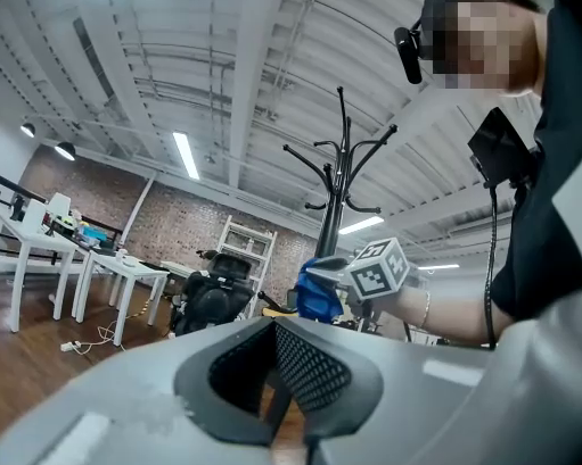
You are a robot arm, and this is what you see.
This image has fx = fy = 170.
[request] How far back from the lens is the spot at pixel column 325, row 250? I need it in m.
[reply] approx. 0.446 m
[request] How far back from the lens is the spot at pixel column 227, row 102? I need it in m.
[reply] approx. 1.792 m
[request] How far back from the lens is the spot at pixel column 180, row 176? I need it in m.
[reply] approx. 3.418 m
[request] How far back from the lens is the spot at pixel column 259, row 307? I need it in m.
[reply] approx. 3.552 m
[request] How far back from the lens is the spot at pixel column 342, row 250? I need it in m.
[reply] approx. 4.528 m
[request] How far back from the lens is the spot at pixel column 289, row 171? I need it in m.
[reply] approx. 2.993 m
